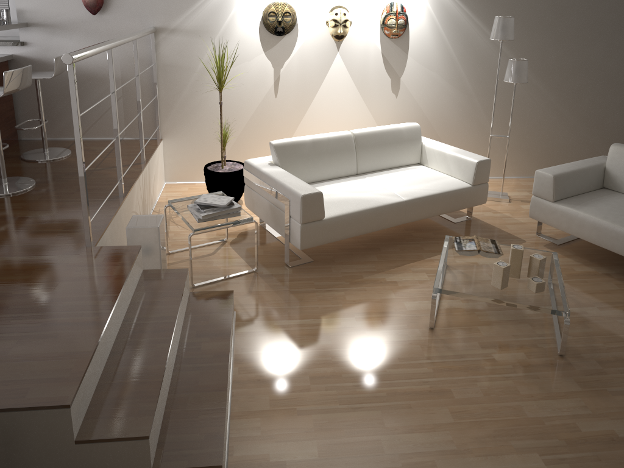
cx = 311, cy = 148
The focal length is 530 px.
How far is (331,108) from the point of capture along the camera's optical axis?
17.1 feet

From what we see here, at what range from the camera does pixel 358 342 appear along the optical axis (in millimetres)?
2883

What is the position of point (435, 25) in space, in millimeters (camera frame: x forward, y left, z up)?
(5095, -1178, 1172)

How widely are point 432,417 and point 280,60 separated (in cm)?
345

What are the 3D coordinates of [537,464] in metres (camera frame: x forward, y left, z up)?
(2.15, -0.91, -1.27)

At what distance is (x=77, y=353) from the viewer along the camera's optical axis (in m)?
2.05

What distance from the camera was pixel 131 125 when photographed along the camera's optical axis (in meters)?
5.05

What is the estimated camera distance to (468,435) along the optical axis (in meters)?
2.29

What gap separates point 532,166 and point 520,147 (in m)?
0.27

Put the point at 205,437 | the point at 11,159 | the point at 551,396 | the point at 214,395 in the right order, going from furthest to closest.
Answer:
the point at 11,159
the point at 551,396
the point at 214,395
the point at 205,437

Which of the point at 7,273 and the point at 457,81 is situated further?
the point at 457,81

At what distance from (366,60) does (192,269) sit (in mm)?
2709

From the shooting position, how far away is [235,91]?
5.07 m

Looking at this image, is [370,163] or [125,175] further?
[370,163]

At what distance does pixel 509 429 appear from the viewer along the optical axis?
2322mm

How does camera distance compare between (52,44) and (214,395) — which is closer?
(214,395)

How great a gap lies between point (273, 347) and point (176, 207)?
4.10 feet

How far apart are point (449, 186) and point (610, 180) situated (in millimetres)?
1251

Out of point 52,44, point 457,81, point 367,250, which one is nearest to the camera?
point 367,250

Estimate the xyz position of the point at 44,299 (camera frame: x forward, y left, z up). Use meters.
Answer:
(2.41, 1.21, -0.68)

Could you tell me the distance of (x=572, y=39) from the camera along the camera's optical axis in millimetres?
5279

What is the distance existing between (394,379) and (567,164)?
2.42m

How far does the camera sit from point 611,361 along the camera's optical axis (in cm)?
277
